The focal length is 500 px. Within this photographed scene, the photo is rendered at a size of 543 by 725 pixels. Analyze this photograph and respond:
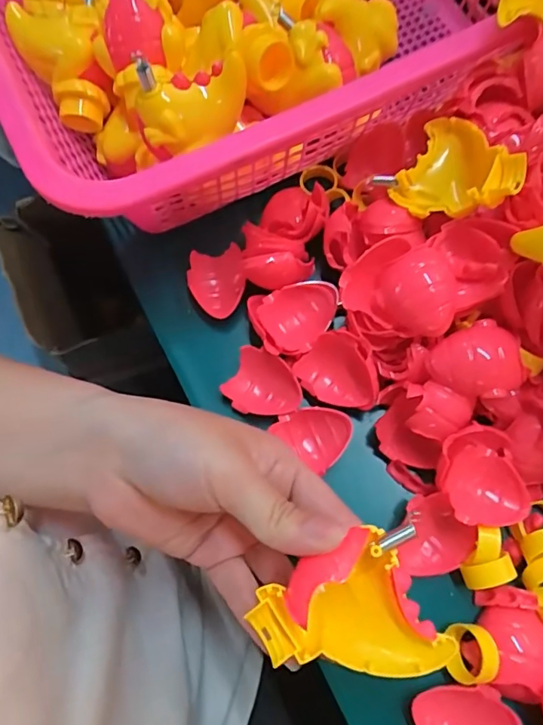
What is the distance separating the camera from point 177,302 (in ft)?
1.04

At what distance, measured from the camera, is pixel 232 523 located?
0.24 metres

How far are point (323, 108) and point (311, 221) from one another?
6.4cm

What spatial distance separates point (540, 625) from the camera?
0.24m

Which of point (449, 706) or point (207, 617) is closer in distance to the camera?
point (449, 706)

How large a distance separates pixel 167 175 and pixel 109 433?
0.12 meters

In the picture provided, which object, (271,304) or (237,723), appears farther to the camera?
(237,723)

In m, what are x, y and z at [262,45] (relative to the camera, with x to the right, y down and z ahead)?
(-0.005, -0.169, 0.266)

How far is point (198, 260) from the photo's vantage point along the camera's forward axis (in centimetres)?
31.4

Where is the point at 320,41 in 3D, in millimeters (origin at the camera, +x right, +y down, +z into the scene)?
(28, -183, 285)

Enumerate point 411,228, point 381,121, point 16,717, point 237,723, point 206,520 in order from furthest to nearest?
point 237,723 > point 381,121 > point 411,228 > point 206,520 > point 16,717

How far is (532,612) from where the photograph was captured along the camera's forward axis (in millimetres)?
240

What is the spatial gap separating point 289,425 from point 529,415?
12.5 cm

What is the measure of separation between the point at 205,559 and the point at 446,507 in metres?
0.12

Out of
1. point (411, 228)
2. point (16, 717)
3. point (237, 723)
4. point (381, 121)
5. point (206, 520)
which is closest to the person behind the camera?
point (16, 717)

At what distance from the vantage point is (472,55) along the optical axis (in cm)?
25.4

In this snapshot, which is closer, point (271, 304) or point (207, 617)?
point (271, 304)

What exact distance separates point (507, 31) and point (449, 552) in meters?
0.26

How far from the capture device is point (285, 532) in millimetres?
200

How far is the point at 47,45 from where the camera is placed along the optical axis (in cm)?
29.2

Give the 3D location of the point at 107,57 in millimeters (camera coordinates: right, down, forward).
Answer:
(-94, -174, 285)

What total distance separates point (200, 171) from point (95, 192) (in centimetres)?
5.2

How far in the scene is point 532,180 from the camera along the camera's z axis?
23.6 centimetres
